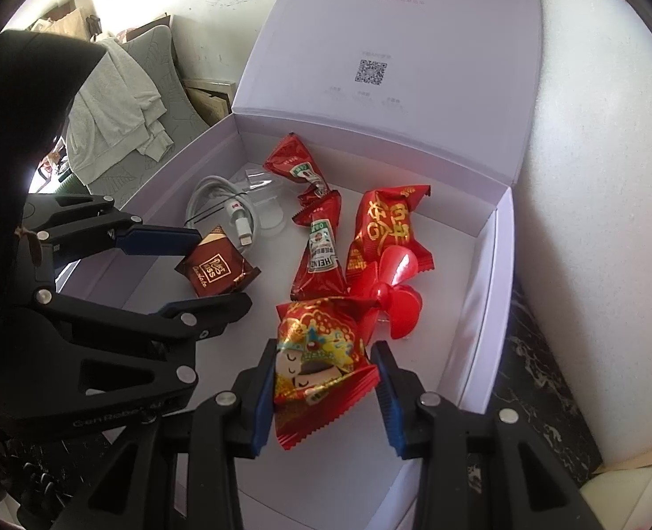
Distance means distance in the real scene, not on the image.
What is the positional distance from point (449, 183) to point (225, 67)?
2.551 ft

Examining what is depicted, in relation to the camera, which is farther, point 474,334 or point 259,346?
point 259,346

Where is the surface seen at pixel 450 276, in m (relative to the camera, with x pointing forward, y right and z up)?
(0.165, 0.081, -0.007)

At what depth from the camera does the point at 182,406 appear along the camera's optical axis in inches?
3.06

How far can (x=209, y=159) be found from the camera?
195 millimetres

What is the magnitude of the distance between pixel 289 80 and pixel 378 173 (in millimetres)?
100

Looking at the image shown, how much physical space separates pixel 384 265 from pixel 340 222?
0.212 ft

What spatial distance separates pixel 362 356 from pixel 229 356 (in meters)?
0.082

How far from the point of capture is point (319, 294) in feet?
0.519

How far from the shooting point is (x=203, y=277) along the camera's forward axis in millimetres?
147

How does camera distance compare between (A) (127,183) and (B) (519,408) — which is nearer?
(B) (519,408)

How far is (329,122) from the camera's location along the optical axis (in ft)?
0.555

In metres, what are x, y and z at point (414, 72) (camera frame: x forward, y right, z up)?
(0.138, 0.057, 0.126)

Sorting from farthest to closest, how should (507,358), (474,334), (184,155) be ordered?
(184,155) > (507,358) > (474,334)

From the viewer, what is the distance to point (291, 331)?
10.4 cm

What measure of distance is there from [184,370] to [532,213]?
0.200 m

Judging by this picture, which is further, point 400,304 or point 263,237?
point 263,237

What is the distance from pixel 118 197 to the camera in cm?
58.7

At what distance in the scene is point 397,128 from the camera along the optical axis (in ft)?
0.504

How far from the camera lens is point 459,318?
0.150m

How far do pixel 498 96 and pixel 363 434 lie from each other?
0.702ft

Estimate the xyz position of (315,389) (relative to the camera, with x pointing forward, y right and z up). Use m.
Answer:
(0.087, -0.004, -0.043)

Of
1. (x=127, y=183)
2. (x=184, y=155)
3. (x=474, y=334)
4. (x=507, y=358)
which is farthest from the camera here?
(x=127, y=183)
